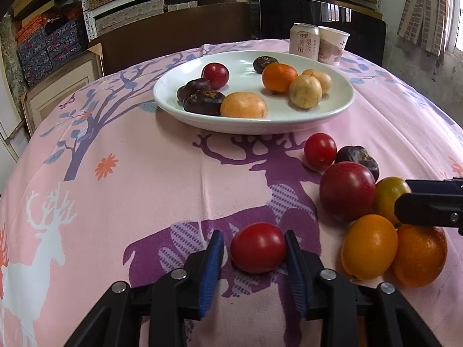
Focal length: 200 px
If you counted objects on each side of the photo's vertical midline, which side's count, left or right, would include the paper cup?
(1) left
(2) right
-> 2
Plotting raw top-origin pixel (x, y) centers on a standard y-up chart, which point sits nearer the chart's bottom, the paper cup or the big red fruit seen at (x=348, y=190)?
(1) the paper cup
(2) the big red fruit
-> 1
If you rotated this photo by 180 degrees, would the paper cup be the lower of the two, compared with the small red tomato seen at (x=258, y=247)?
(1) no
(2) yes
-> 2
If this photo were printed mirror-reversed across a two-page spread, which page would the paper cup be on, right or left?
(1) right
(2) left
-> 2
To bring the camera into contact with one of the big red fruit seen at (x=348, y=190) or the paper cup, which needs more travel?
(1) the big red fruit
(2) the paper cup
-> 2
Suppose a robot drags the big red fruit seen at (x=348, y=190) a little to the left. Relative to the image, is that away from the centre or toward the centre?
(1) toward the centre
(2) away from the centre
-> 1
